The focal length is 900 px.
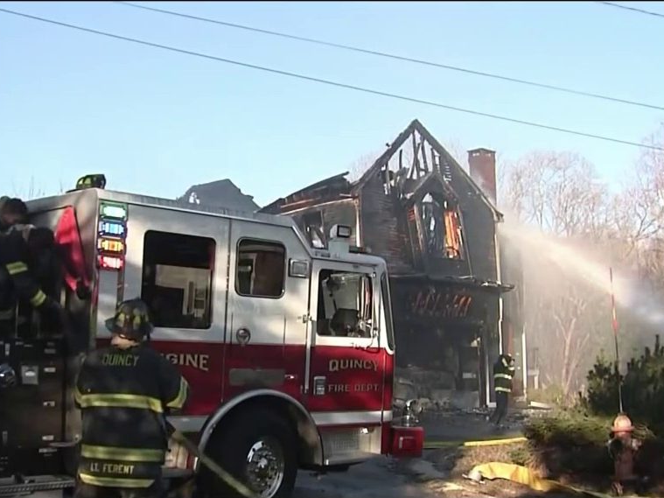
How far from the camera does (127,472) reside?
15.5 ft

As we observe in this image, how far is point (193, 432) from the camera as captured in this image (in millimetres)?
7284

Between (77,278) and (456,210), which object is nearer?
(77,278)

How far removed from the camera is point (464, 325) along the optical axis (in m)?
25.3

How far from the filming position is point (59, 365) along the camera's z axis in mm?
6798

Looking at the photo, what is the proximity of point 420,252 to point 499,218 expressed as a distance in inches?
164

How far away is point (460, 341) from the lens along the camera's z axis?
2522 centimetres

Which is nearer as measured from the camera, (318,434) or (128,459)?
(128,459)

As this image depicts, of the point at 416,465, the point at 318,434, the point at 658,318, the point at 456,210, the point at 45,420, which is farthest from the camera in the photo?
the point at 658,318

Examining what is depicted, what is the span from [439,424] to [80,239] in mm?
13403

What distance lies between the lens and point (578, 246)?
36794 millimetres

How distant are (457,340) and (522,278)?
5.00 m

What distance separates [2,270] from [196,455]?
7.73ft

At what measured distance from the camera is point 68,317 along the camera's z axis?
6.96m

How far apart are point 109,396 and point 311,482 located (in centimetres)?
561

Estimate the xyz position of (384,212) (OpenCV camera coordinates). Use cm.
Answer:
(139, -97, 2387)

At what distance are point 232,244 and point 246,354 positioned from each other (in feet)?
3.08

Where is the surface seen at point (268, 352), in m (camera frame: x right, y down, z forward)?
(-0.55, 0.89, 7.81)

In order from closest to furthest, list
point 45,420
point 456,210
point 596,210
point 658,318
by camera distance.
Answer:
point 45,420 → point 456,210 → point 658,318 → point 596,210

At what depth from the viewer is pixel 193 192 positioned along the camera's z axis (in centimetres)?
2785

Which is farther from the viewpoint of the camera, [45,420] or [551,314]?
[551,314]

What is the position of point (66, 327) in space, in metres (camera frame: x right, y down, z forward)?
(-2.00, 0.60, 6.93)

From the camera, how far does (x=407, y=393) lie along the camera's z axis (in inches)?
885
